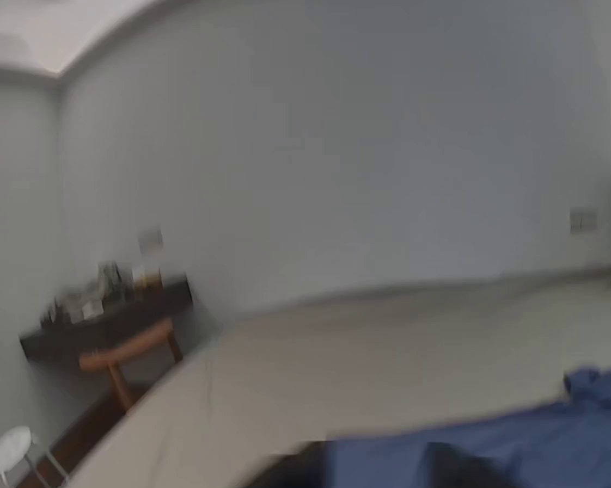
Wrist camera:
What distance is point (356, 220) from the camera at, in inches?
~53.0 inches

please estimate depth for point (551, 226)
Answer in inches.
~44.4 inches

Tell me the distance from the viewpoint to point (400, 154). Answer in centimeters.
~127.1 centimeters

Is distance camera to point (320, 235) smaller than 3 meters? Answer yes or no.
yes

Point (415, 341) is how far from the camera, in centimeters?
~80.1 centimeters

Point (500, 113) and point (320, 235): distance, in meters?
~0.992 meters

